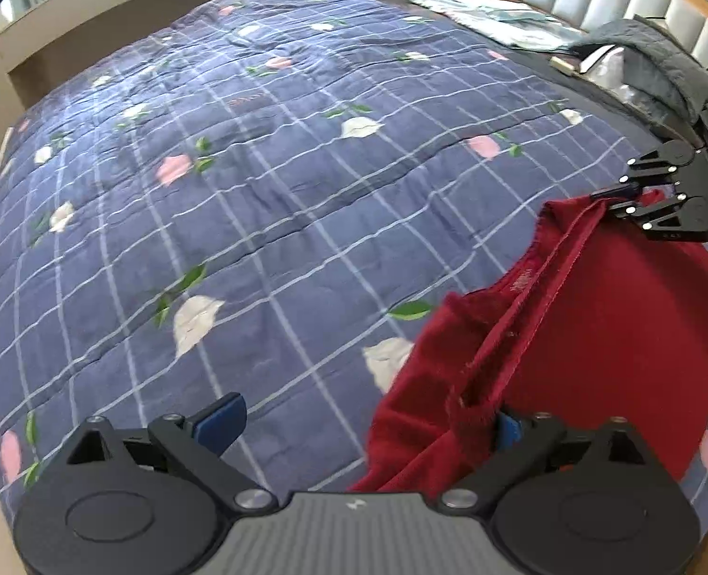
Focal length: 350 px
### Can you tell how far the spot at pixel (165, 556) is from the camera? Report lengths in cm.
3.7 cm

### Say the depth of the spot at pixel (100, 242). Report lengths in cm.
29.7 cm

### Distance of the spot at pixel (335, 255) from camera < 18 cm?
no

### For this image, is the camera closer to the spot at pixel (305, 203) or not, when compared with the spot at pixel (356, 120)?
yes

### By what amount is the spot at pixel (402, 100) deeper than the spot at pixel (165, 209)? Report lengths in cm.
9.9 cm

